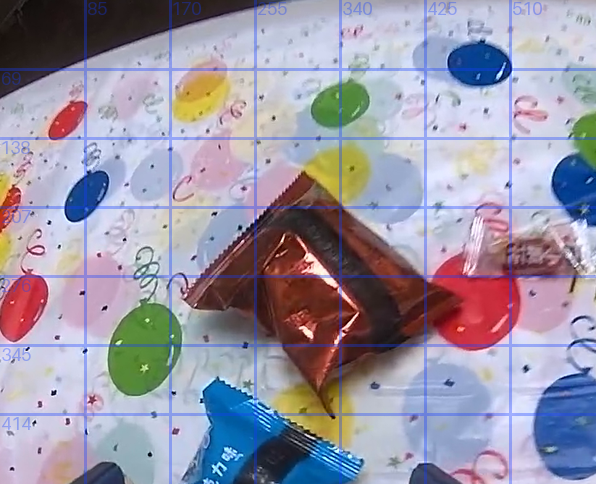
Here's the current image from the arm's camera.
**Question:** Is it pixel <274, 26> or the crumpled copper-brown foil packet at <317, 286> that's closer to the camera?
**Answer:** The crumpled copper-brown foil packet at <317, 286>.

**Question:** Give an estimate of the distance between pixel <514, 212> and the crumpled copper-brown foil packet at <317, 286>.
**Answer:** 120 mm.

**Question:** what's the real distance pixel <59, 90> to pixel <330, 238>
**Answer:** 375 mm.

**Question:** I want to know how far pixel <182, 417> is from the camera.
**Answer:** 241 mm.

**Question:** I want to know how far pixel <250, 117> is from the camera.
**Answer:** 358 mm.

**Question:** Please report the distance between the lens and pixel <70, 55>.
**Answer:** 2166 mm.

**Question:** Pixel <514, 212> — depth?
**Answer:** 263 mm.

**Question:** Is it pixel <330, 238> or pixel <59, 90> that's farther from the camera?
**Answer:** Pixel <59, 90>.

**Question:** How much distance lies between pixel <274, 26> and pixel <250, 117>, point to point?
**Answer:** 116 mm.

